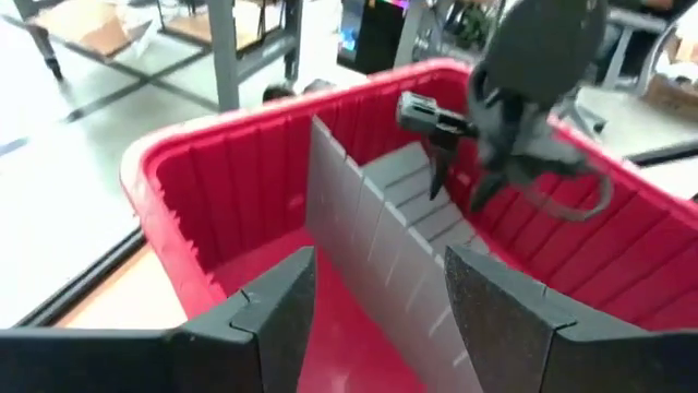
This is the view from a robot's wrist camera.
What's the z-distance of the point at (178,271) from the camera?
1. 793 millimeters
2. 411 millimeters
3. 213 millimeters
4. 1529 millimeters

3.

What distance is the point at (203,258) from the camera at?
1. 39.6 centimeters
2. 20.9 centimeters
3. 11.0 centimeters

1.

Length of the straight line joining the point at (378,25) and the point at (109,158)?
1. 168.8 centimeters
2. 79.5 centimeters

1.

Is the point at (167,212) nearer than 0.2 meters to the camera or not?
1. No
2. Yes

1.

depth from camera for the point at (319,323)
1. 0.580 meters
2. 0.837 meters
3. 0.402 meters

3.

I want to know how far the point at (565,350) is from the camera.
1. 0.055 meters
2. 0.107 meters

1.

